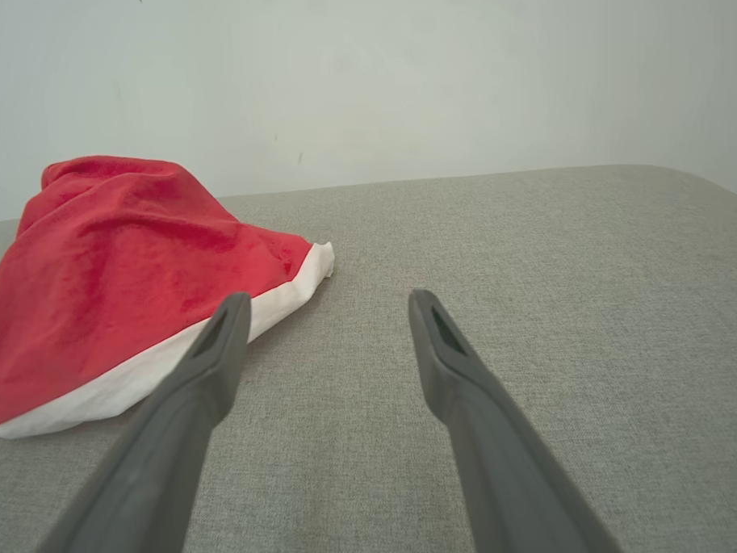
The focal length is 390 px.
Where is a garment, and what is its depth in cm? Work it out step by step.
Location: (129, 257)
Opposite edges: (83, 420), (204, 188)
Size in the image = √((204 − 83)² + (420 − 188)²) = 262 px
Actual size ≈ 15.5 cm
Distance from the camera = focal length × actual size / size in the image = 390 × 15.5 / 262 = 23.1 cm
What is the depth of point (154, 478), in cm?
6.1
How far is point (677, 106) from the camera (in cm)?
54.3
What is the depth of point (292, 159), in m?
0.641
